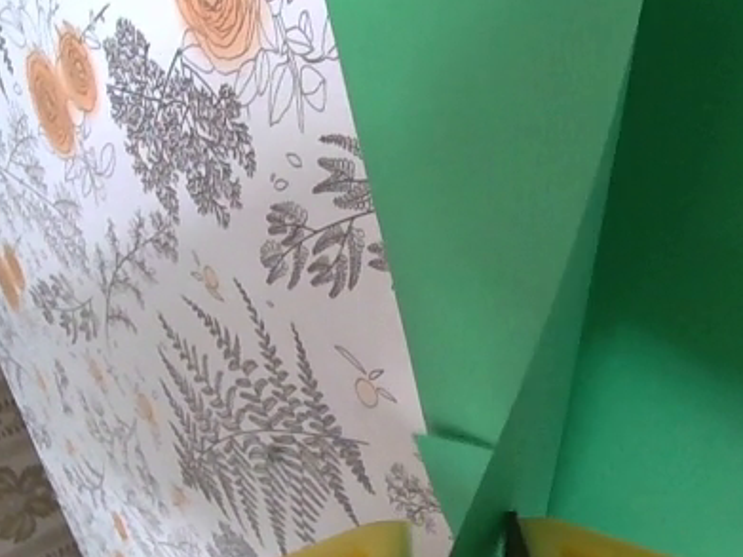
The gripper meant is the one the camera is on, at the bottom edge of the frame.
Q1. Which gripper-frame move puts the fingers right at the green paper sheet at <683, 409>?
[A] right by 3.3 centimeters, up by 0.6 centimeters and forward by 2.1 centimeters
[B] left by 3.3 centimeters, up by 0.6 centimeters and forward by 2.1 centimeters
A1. A

